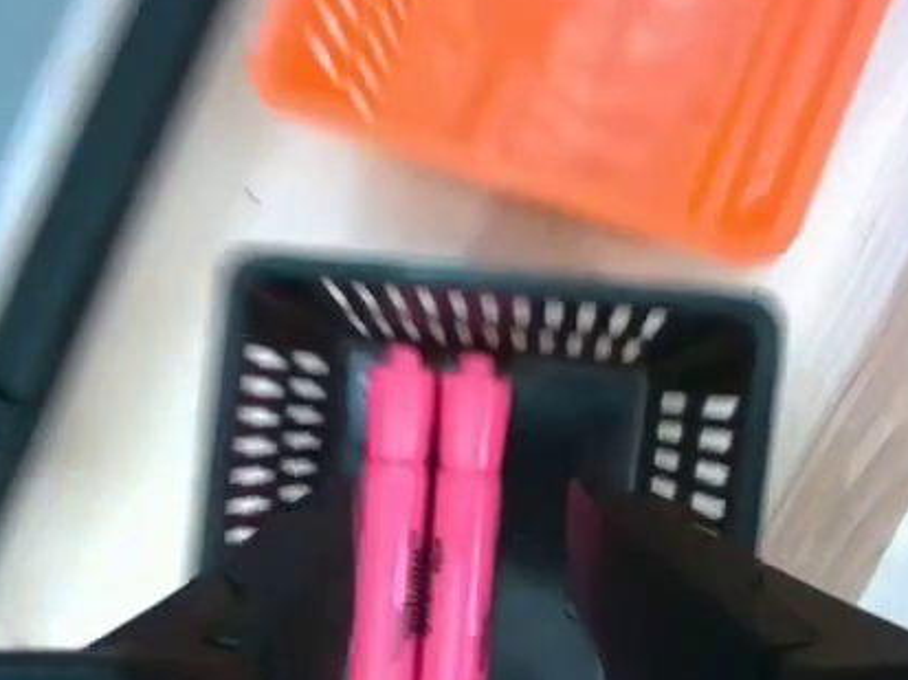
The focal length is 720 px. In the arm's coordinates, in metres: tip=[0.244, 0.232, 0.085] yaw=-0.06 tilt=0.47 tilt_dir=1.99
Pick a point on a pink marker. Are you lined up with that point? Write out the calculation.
Pink marker: at (475, 392)
Going straight down, the gripper lands at: (517, 479)
Error right in the picture ≈ -0.008 m
Error up in the picture ≈ 0.022 m
Picture right, in the arm's axes = (cos(yaw), sin(yaw)) = (cos(-0.06), sin(-0.06)) = (0.998, -0.060)
Picture up, in the arm's axes = (-sin(yaw), cos(yaw)) = (0.060, 0.998)
Move = error right × picture right + error up × picture up = -0.008 × (0.998, -0.060) + 0.022 × (0.060, 0.998) = (-0.007, 0.022) m
Target = tip + move = (0.244, 0.232) + (-0.007, 0.022) = (0.237, 0.254) m
Length of the move = √((-0.007)² + 0.022²) = 0.023 m
Lined up (within 0.02 m)? 0.023 ≥ 0.02, so no
